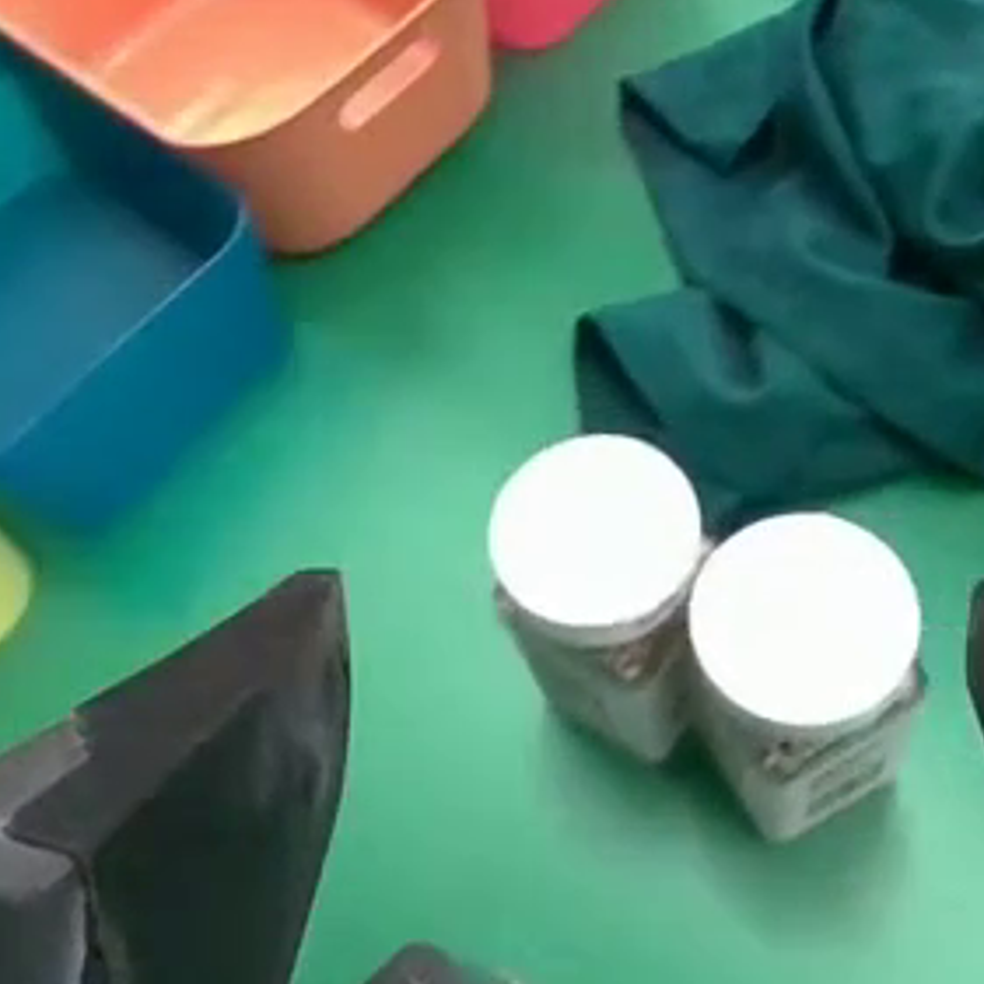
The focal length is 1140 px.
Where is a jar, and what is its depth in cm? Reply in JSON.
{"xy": [807, 600], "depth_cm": 23.2}
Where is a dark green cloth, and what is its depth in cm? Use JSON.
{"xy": [922, 187], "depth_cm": 33.9}
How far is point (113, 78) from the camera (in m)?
0.53
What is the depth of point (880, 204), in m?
0.36
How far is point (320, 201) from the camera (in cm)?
41.8
